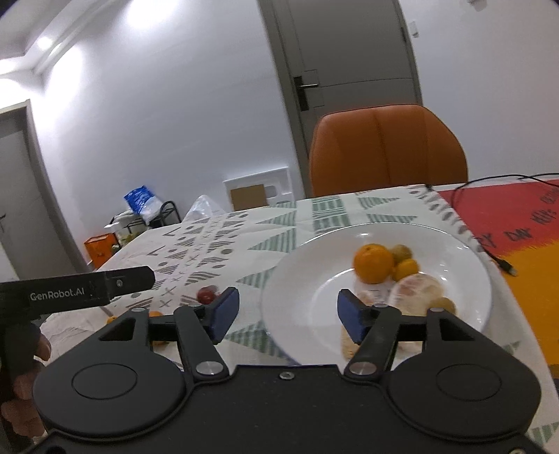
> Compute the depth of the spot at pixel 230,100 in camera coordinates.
Approx. 154.4 centimetres.
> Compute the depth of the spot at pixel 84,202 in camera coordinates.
Approx. 203.8 centimetres.
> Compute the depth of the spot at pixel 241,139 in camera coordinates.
Approx. 165.7 centimetres.
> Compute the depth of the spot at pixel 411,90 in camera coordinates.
Approx. 136.2 centimetres.
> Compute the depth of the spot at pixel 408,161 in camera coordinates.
Approx. 69.9 centimetres.
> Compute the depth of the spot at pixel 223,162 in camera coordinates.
Approx. 174.3 centimetres.
